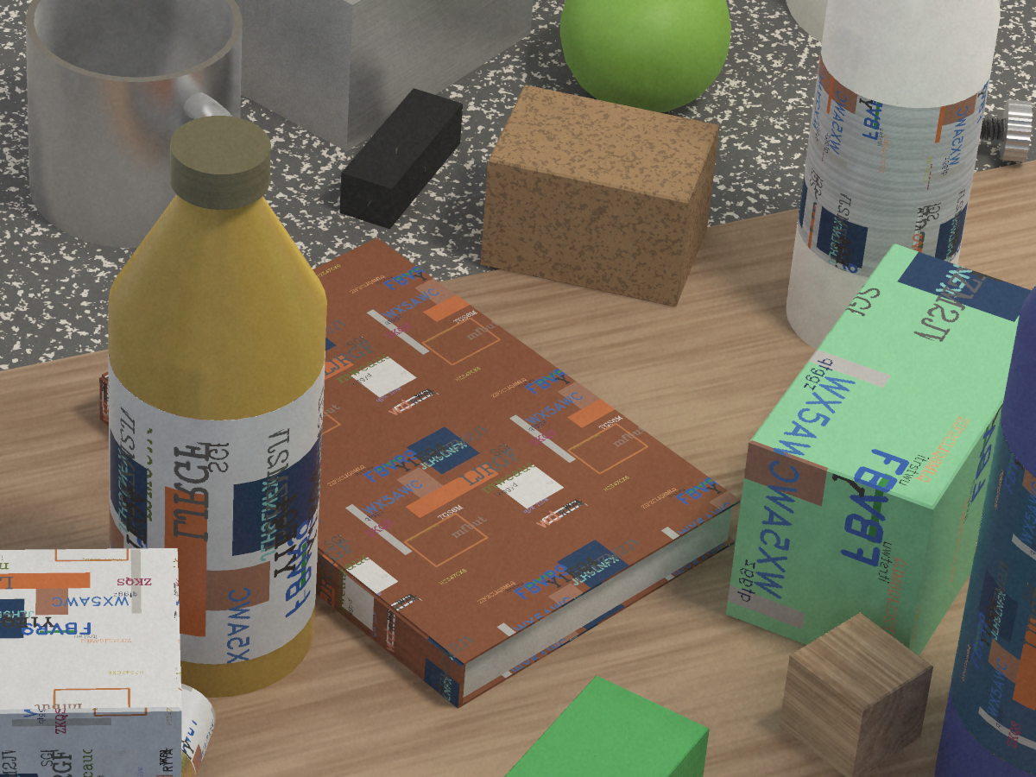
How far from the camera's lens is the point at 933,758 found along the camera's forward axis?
1236 millimetres

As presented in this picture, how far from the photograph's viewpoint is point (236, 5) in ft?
4.640

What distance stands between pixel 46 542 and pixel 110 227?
0.549ft

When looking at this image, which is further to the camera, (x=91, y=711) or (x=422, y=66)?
(x=422, y=66)

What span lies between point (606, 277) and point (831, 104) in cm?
12.2

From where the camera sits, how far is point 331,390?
4.365 ft

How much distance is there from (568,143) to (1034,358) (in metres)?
0.340

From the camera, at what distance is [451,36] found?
1.499 metres

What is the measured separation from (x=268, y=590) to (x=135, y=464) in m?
0.063

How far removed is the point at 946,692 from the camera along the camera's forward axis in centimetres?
126.1

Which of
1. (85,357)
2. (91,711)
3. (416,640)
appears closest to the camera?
(91,711)

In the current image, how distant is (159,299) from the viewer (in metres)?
1.151

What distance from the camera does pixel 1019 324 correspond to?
3.649 ft

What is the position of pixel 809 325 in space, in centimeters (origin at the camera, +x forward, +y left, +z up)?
(139.4, -10.6, 2.3)

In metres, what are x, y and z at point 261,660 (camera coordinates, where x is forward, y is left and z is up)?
(1.233, 0.083, -0.088)

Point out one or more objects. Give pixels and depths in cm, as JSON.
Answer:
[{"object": "book", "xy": [481, 485], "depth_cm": 129.6}, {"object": "box", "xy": [879, 457], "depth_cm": 123.1}]

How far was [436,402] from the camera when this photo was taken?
52.32 inches

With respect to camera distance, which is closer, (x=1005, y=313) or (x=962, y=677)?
(x=962, y=677)
